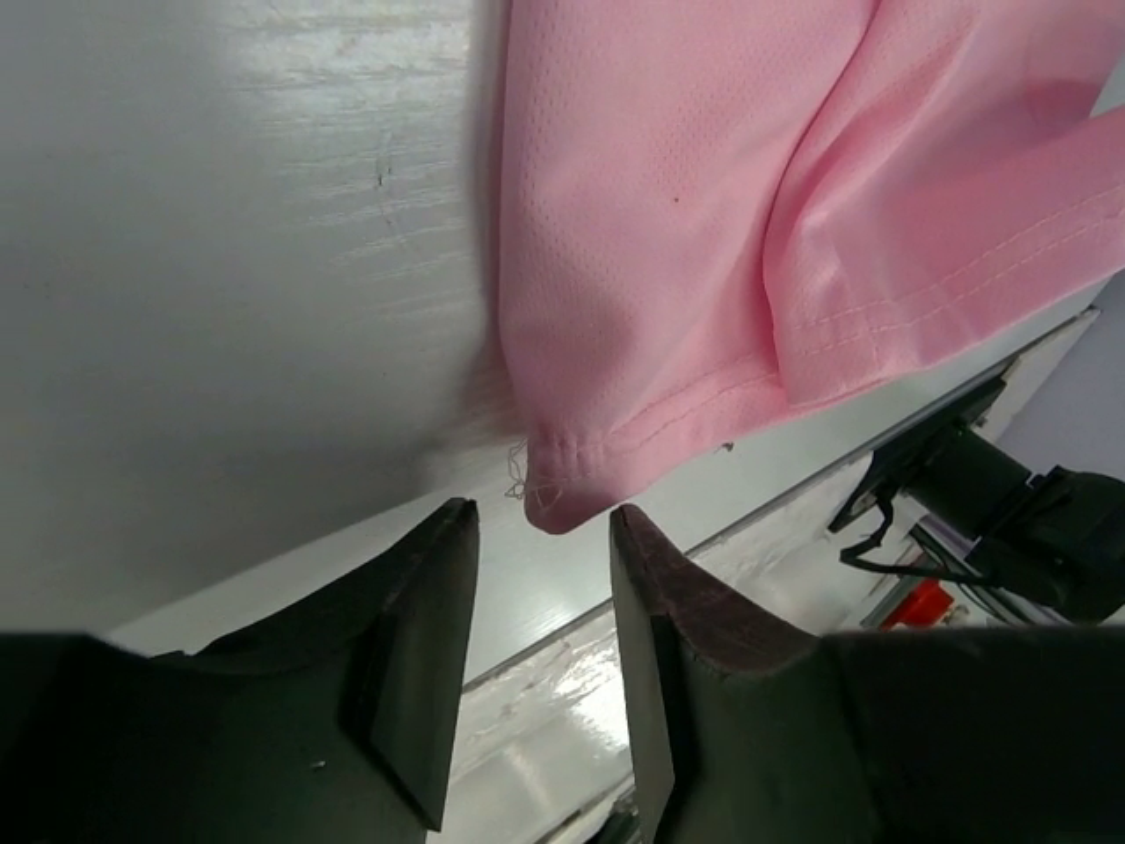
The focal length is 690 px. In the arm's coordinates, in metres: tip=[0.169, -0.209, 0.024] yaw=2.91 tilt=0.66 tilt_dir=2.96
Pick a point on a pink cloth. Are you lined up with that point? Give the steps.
Pink cloth: pixel (776, 206)
Going straight down, the gripper lands at: (540, 506)
Error right in the image ≈ 0.075 m
Error up in the image ≈ 0.039 m
Image right, in the arm's axes = (cos(yaw), sin(yaw)) = (cos(2.91), sin(2.91)) = (-0.973, 0.230)
Image up, in the arm's axes = (-sin(yaw), cos(yaw)) = (-0.230, -0.973)
Move = error right * image right + error up * image up = 0.075 * (-0.973, 0.230) + 0.039 * (-0.230, -0.973) = (-0.082, -0.021) m
Target = tip + move = (0.169, -0.209) + (-0.082, -0.021) = (0.087, -0.230) m
Length of the move = sqrt((-0.082)^2 + (-0.021)^2) = 0.085 m
Lined up (within 0.02 m)? 0.085 >= 0.02, so no
